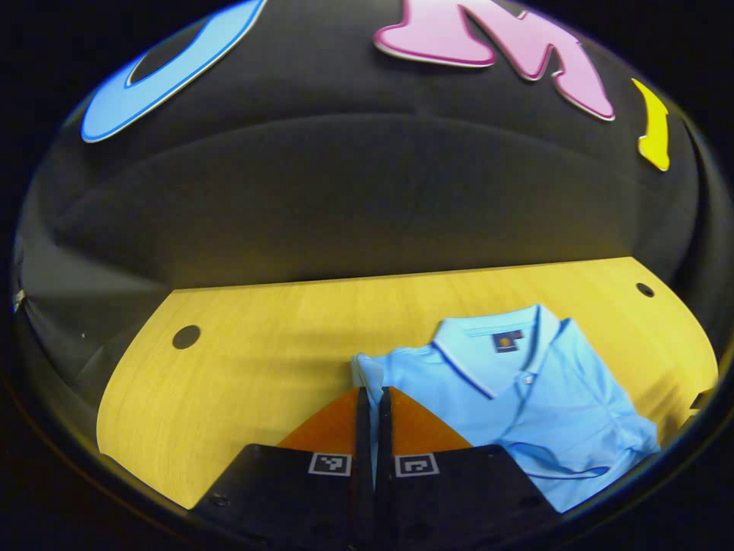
Q: Quick one: depth of the light blue shirt at column 524, row 397? (in cm) Roughly is fine.
A: 18
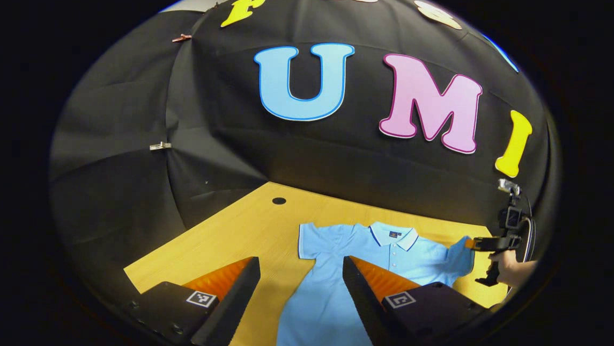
Q: Quick one: depth of the point at column 179, row 246? (in cm) Roughly is fine.
A: 33
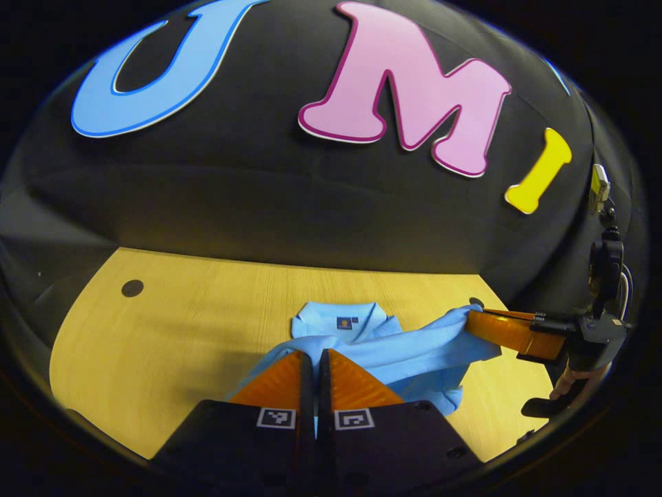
Q: Quick one: depth of the point at column 350, row 86? (in cm) Roughly is fine.
A: 20
